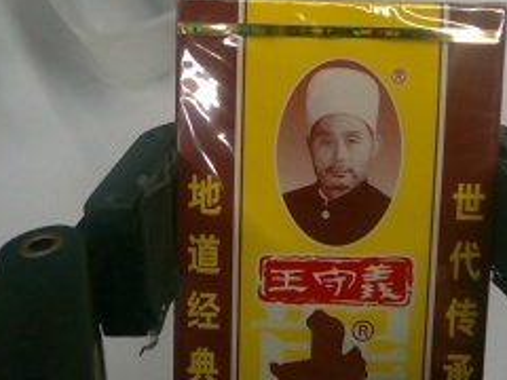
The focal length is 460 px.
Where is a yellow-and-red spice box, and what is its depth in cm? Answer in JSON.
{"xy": [341, 89], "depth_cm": 7.9}
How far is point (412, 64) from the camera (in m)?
0.078
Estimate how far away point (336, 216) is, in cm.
8.0
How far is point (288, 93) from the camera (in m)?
0.079
